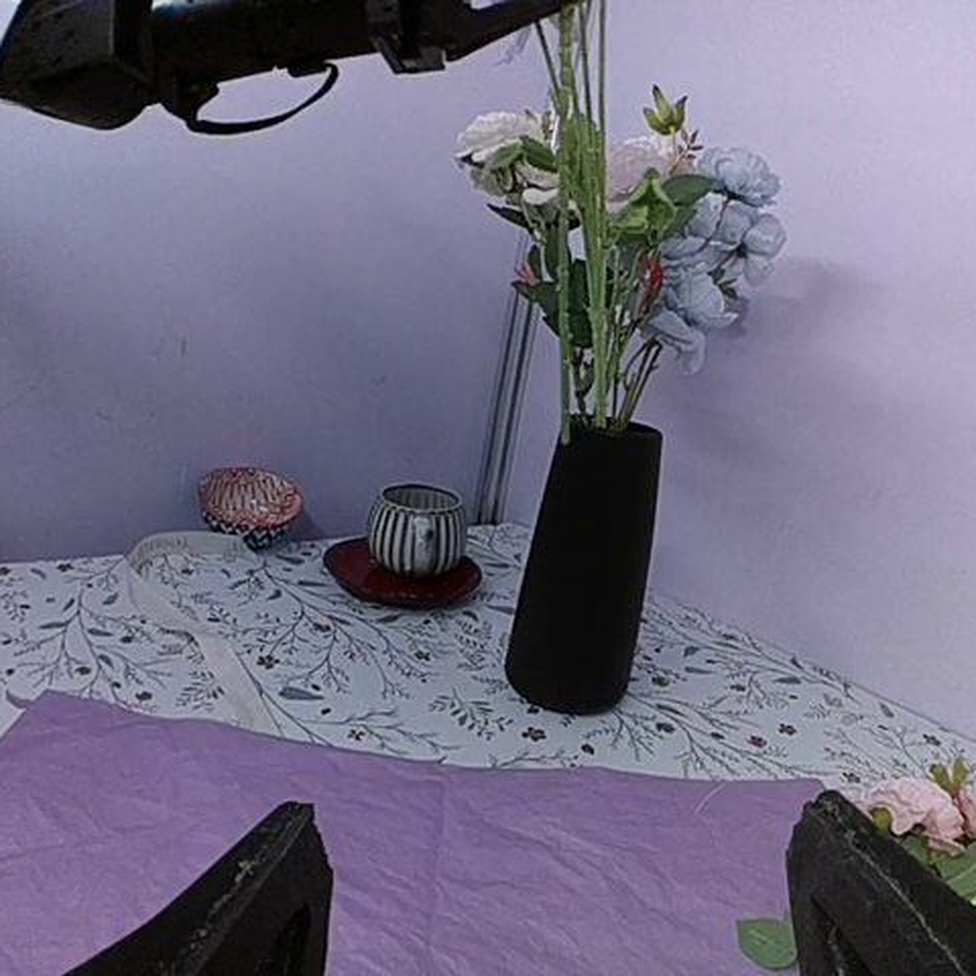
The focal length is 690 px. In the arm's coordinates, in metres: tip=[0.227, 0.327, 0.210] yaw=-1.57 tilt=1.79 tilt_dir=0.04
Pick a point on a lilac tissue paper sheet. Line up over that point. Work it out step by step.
Lilac tissue paper sheet: at (472, 873)
Going straight down, the gripper lands: below the image
Offset right in the image ≈ -0.012 m
Offset up in the image ≈ 0.191 m
Image right, in the arm's axes = (cos(yaw), sin(yaw)) = (cos(-1.57), sin(-1.57)) = (0.001, -1.000)
Image up, in the arm's axes = (-sin(yaw), cos(yaw)) = (1.000, 0.001)
Move = offset right × image right + offset up × image up = -0.012 × (0.001, -1.000) + 0.191 × (1.000, 0.001) = (0.191, 0.012) m
New position = tip + move = (0.227, 0.327) + (0.191, 0.012) = (0.418, 0.339) m
Distance to move = √(0.191² + 0.012²) = 0.191 m
Lined up to begin with (within 0.02 m)? 0.191 ≥ 0.02, so no
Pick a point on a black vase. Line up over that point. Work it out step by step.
Black vase: at (572, 649)
Going straight down, the gripper lands: below the image
Offset right in the image ≈ 0.036 m
Offset up in the image ≈ 0.368 m
Image right, in the arm's axes = (cos(yaw), sin(yaw)) = (cos(-1.57), sin(-1.57)) = (0.001, -1.000)
Image up, in the arm's axes = (-sin(yaw), cos(yaw)) = (1.000, 0.001)
Move = offset right × image right + offset up × image up = 0.036 × (0.001, -1.000) + 0.368 × (1.000, 0.001) = (0.368, -0.036) m
New position = tip + move = (0.227, 0.327) + (0.368, -0.036) = (0.595, 0.291) m
Distance to move = √(0.368² + (-0.036)²) = 0.370 m
Lined up to begin with (within 0.02 m)? 0.370 ≥ 0.02, so no
